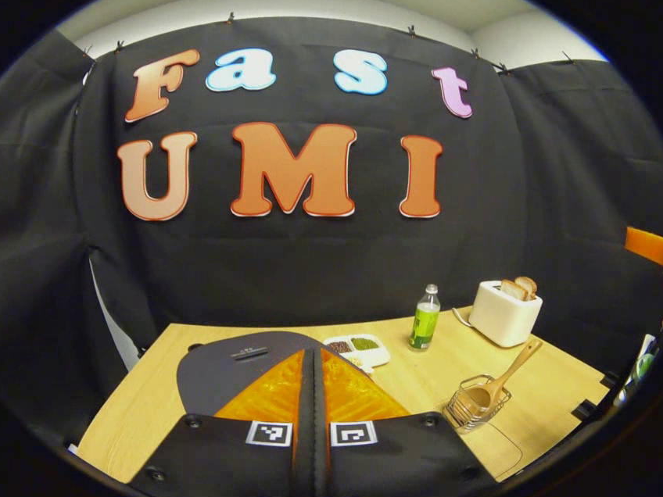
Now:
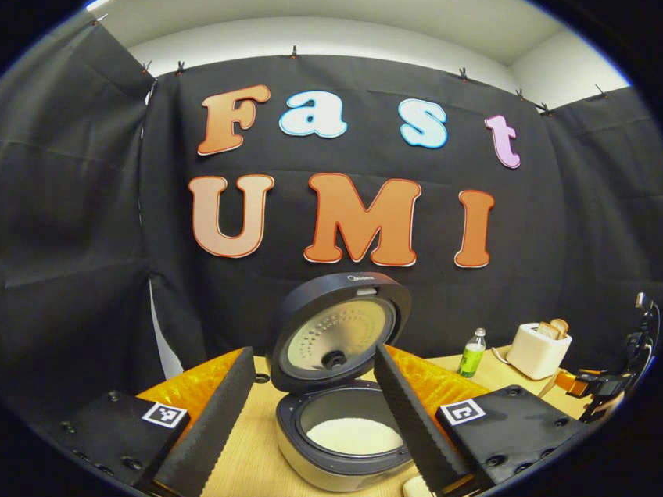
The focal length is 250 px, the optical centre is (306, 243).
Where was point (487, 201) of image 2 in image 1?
[434, 147]
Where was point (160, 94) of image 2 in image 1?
[97, 73]
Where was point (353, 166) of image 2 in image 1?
[281, 115]
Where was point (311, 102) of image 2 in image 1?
[240, 59]
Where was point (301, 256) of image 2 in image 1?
[229, 211]
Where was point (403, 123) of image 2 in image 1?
[338, 71]
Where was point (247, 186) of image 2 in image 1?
[170, 145]
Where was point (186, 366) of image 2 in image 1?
[139, 346]
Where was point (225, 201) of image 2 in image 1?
[151, 163]
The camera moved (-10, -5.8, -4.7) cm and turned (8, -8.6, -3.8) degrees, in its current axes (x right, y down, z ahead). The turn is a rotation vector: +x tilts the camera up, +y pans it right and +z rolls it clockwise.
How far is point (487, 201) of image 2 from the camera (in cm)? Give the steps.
Match in image 1: (434, 147)
Lens distortion: too large to triangulate
Estimated depth ≈ 72.6 cm
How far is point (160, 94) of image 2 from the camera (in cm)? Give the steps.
Match in image 1: (97, 73)
Lens distortion: too large to triangulate
Estimated depth ≈ 77.5 cm
